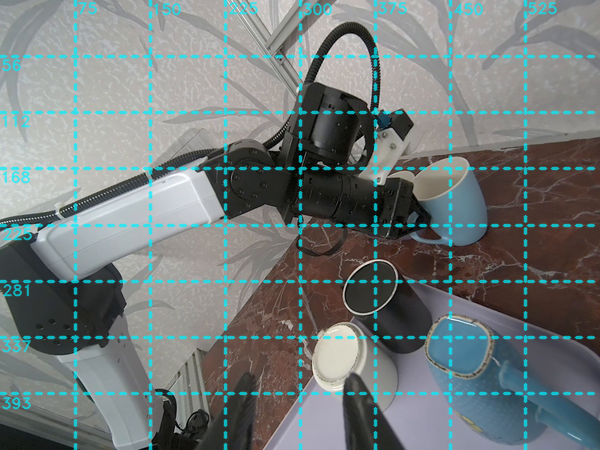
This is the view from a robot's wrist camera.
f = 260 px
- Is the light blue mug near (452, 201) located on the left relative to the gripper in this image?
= no
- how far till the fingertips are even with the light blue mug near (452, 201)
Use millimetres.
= 259
